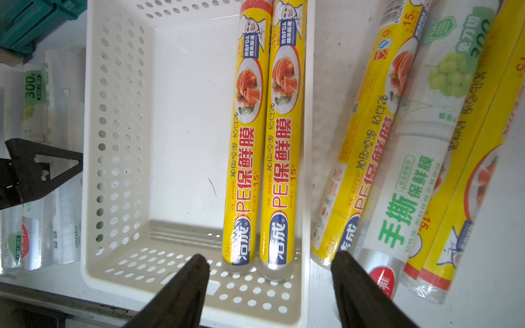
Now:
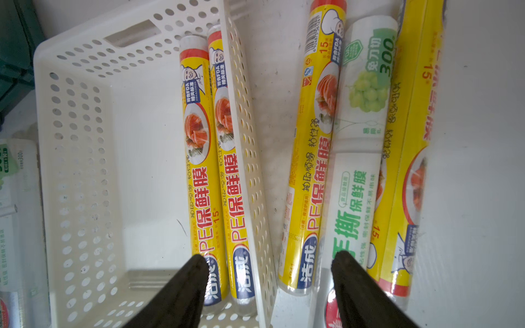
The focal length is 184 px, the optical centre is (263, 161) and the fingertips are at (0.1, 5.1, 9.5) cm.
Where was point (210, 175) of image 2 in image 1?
[257, 137]
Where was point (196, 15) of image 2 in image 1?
out of view
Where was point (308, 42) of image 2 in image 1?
[388, 12]
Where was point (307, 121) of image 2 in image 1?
[374, 96]
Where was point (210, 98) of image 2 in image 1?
[268, 57]
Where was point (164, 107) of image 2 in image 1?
[210, 61]
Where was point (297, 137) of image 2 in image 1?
[359, 112]
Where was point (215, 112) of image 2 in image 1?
[272, 72]
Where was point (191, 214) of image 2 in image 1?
[231, 173]
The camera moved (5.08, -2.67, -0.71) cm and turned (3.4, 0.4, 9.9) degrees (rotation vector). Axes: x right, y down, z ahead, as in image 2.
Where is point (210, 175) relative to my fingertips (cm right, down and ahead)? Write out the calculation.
Match in image 1: (257, 137)
Lens distortion: small
With the camera's turn undone = (257, 137) rotated by (-3.4, -0.4, -9.9) degrees = (253, 149)
Disparity in x = 253 - 210 = 43 px
Pixels from centre = 253 - 263 = -10 px
Depth = (focal length * move right - pixels from centre * move ahead) / disparity = (184 * 5.08 - (-10) * (-0.71)) / 43 = (934.72 - 7.1) / 43 = 927.62 / 43 = 21.6 cm
Right of the camera = (x - centre x) * depth / focal length = (210 - 263) * 21.6 / 184 = -6.2 cm
Down from the camera = (y - centre y) * depth / focal length = (175 - 161) * 21.6 / 184 = 1.6 cm
From the fingertips = (right, down, depth) - fingertips = (-6.2, 1.6, 21.6) - (0.1, 5.1, 9.5) = (-6.3, -3.5, 12.1) cm
Between the fingers? no
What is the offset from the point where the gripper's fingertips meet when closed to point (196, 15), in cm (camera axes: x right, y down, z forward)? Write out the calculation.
Match in image 1: out of view, so can't triangulate
Depth ~ 20.9 cm
Right of the camera ~ -7.7 cm
Down from the camera ~ -15.5 cm
From the fingertips = (right, down, depth) - fingertips = (-7.7, -15.5, 20.9) - (0.1, 5.1, 9.5) = (-7.8, -20.6, 11.4) cm
Between the fingers? no
